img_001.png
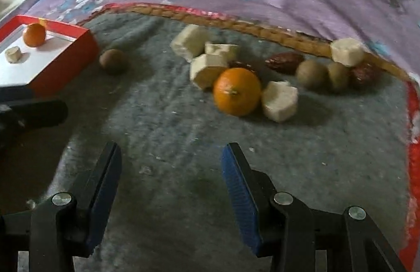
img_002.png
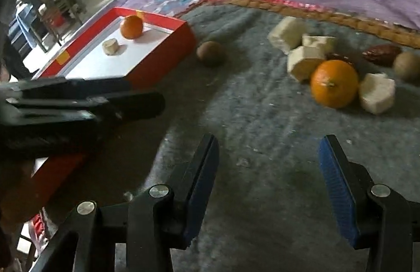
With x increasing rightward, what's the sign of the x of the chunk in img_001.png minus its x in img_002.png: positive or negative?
Negative
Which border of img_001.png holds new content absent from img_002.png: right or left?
Right
